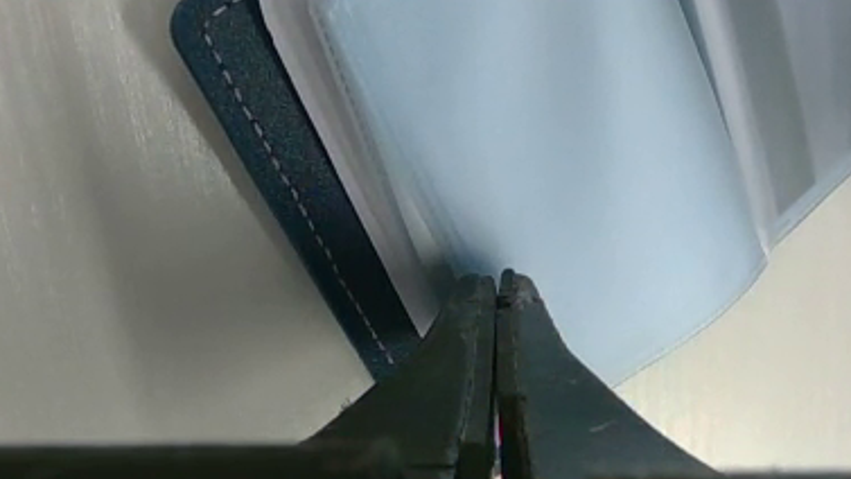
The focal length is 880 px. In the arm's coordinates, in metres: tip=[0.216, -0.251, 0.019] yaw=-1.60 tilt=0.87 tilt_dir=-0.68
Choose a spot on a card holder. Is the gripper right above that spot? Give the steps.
Card holder: pixel (583, 57)
Where the gripper would land: (473, 286)
Error right in the image ≈ 0.015 m
Error up in the image ≈ 0.040 m
Image right, in the arm's axes = (cos(yaw), sin(yaw)) = (cos(-1.60), sin(-1.60)) = (-0.029, -1.000)
Image up, in the arm's axes = (-sin(yaw), cos(yaw)) = (1.000, -0.029)
Move = error right × image right + error up × image up = 0.015 × (-0.029, -1.000) + 0.040 × (1.000, -0.029) = (0.040, -0.016) m
Goal = tip + move = (0.216, -0.251) + (0.040, -0.016) = (0.256, -0.267) m
Length of the move = √(0.040² + (-0.016)²) = 0.043 m
Lined up (within 0.02 m)? 0.043 ≥ 0.02, so no
